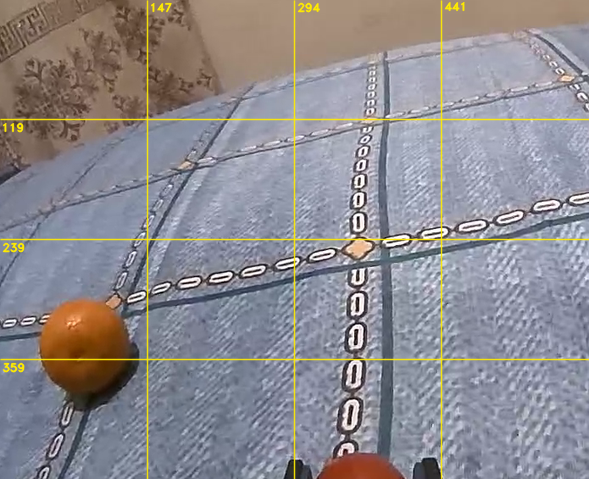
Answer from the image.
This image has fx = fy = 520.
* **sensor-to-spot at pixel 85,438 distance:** 7.3 in.
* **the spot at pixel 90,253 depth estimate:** 11.9 in.
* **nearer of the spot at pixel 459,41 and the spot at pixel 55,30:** The spot at pixel 459,41.
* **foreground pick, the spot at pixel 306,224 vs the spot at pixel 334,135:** The spot at pixel 306,224.
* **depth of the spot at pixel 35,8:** 25.7 in.
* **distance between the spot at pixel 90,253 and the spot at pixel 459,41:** 13.2 in.
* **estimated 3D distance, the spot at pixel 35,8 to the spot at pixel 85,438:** 27.6 in.
